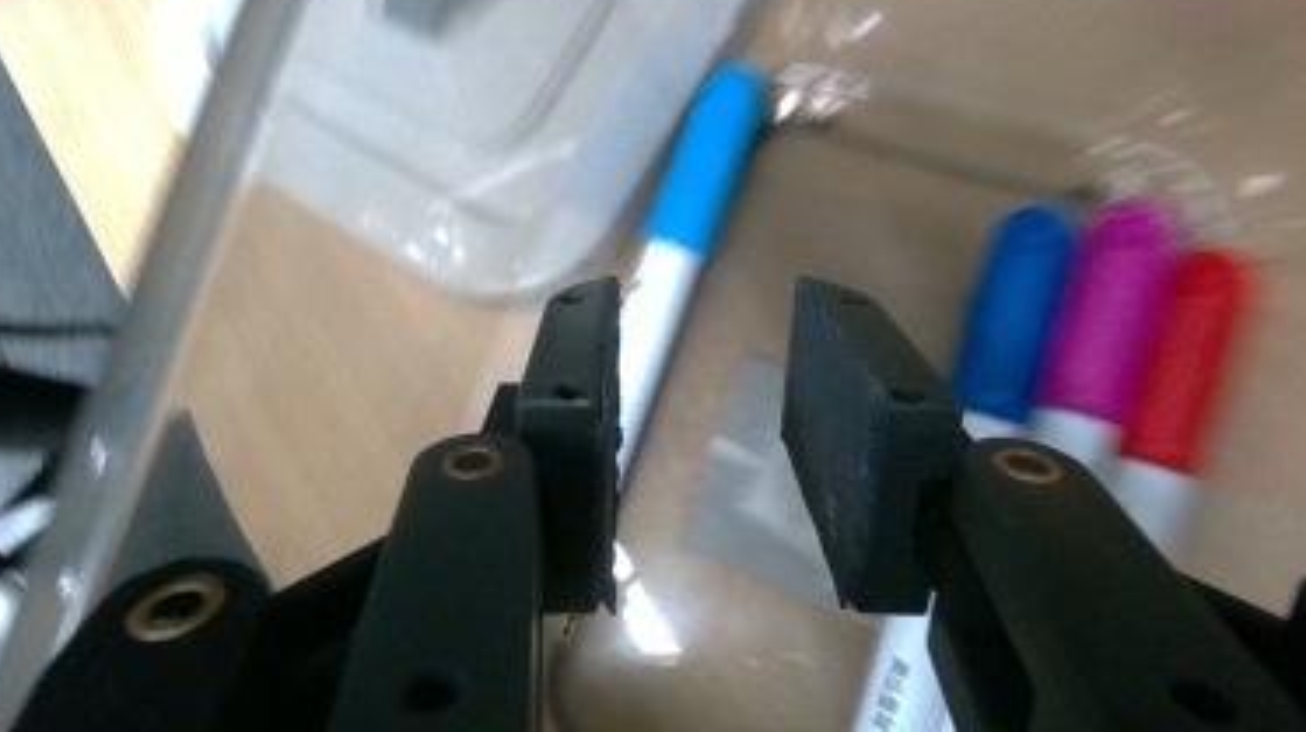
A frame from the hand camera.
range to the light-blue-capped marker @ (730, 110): 19 centimeters
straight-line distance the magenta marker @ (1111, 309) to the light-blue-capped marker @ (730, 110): 9 centimeters
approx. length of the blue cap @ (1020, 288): 5 centimeters
